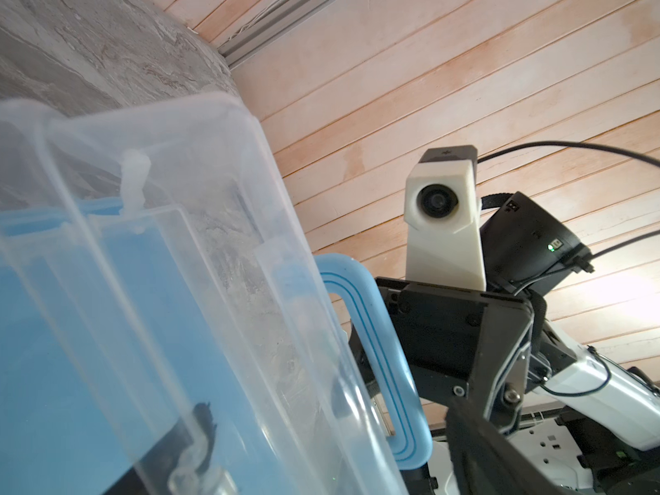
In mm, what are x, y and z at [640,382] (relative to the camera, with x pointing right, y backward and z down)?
(322, -284, 131)

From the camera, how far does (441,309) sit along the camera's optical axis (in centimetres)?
16.5

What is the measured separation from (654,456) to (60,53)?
0.689m

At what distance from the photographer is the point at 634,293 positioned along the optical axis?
617mm

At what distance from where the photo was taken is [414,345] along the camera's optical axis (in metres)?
0.175

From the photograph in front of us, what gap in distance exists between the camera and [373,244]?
0.689 m

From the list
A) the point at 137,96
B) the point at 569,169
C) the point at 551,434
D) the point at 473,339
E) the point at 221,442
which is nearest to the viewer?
the point at 221,442

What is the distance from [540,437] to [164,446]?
1.537 feet

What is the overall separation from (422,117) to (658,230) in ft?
1.776

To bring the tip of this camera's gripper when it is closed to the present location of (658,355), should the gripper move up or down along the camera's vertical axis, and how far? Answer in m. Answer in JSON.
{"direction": "down", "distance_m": 0.181}

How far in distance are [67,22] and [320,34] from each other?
0.458m

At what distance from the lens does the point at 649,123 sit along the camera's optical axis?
548mm

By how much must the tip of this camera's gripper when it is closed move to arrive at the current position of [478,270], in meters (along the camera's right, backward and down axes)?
(0.092, -0.076, -0.040)

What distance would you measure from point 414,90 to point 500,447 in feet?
2.137

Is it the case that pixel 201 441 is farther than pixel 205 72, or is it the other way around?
pixel 205 72

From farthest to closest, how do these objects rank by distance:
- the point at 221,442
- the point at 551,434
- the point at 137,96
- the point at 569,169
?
the point at 569,169 > the point at 551,434 > the point at 137,96 > the point at 221,442

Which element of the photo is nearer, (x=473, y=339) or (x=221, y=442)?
(x=221, y=442)

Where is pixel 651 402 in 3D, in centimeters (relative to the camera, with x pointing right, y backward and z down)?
(32.5, -27.6, 14.6)

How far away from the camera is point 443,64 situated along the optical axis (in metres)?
0.577

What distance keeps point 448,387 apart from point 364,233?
53.6 cm

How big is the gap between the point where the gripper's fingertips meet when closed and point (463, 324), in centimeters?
10.5

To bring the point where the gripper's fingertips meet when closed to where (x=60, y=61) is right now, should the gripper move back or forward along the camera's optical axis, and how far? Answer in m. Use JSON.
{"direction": "forward", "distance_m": 0.151}

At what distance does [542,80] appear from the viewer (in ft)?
1.832

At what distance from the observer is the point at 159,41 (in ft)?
1.272

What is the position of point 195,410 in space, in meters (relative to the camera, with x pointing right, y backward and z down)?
(-0.035, -0.071, 0.040)

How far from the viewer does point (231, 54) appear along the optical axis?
605 millimetres

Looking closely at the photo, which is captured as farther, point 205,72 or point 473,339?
point 205,72
